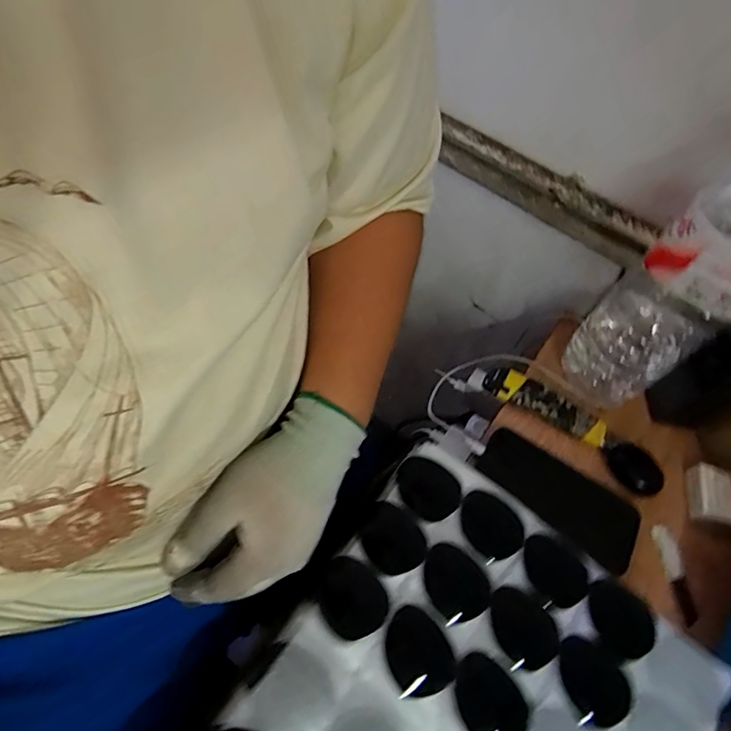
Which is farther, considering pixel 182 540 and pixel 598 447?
pixel 598 447

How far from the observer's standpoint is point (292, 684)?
12.00 inches

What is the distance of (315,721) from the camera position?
295 millimetres

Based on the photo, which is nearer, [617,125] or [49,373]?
[49,373]

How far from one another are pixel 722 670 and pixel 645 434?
0.264 metres

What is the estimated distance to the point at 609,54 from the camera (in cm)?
48.0

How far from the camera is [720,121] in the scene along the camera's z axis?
1.541 ft

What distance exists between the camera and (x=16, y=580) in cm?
27.7

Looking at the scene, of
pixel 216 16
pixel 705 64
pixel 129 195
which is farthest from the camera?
pixel 705 64

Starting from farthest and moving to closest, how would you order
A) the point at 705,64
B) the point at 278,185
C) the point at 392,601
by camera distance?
the point at 705,64
the point at 392,601
the point at 278,185

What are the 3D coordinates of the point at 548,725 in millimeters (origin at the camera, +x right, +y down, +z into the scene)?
(121, 239, 314)

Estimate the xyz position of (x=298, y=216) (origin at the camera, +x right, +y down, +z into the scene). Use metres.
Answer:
(-0.033, -0.073, 0.230)

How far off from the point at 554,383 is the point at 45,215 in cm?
52.0

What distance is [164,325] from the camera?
0.749 feet

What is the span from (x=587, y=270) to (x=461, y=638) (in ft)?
1.479

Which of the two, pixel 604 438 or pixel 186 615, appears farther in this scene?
pixel 604 438

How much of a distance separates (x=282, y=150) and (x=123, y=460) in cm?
16.6

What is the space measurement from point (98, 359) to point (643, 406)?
1.904 feet

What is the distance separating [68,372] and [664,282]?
47.3cm

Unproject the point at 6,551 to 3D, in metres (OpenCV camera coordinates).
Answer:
(-0.176, 0.091, 0.229)

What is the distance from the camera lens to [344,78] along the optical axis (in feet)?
0.746

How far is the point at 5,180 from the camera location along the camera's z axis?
0.172 m

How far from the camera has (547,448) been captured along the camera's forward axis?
1.709 ft
